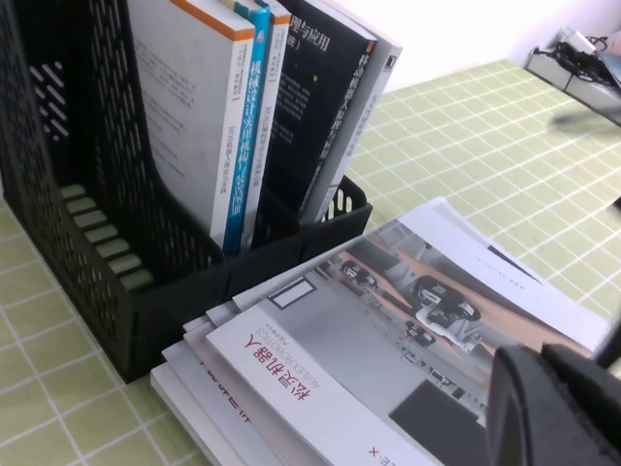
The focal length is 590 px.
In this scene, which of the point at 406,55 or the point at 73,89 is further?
the point at 406,55

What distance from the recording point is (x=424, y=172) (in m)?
0.778

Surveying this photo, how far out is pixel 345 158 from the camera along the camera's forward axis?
52.5 cm

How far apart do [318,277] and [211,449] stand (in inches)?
6.54

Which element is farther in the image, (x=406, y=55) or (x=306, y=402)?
(x=406, y=55)

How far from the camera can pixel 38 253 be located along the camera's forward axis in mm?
535

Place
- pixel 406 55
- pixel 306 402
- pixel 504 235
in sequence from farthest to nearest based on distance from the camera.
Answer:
pixel 406 55
pixel 504 235
pixel 306 402

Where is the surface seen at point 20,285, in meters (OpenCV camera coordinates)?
(-0.250, 0.041, 0.509)

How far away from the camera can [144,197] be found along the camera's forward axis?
0.526m

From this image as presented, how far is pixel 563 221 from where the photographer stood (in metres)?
0.766

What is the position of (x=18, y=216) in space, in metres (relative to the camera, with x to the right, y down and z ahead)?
(-0.272, -0.020, 0.551)

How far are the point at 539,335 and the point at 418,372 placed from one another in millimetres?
134

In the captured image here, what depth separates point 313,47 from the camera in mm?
490

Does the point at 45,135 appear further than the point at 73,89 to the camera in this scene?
No

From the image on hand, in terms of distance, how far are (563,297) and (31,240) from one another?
500mm

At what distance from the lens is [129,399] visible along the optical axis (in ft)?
1.479

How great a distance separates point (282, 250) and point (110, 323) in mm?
147

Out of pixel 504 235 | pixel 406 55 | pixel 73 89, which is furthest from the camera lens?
pixel 406 55

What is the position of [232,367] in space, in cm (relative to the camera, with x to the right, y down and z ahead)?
(-5.8, 9.3, 42.7)

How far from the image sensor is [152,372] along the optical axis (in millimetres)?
438

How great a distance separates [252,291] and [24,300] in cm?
19.2

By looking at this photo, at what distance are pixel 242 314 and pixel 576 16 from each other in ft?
3.448

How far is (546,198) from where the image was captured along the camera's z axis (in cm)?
79.8
